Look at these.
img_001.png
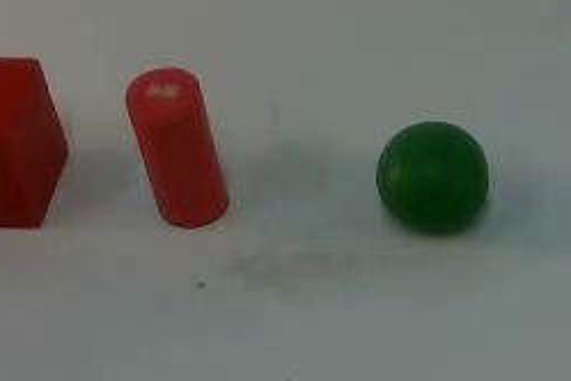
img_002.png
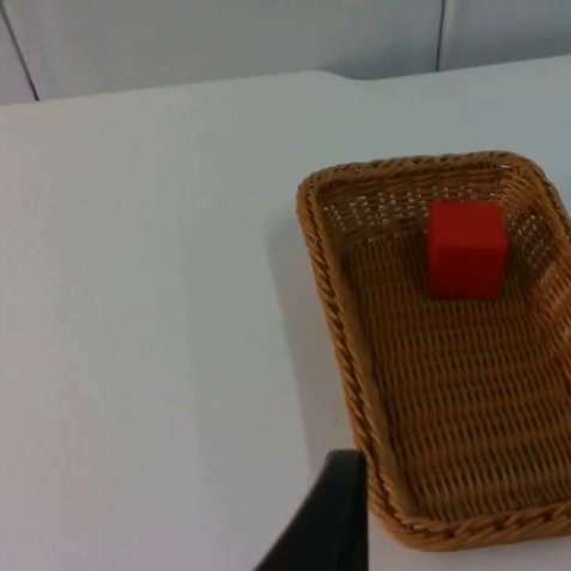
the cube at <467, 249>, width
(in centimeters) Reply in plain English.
Approximately 5.4 cm.
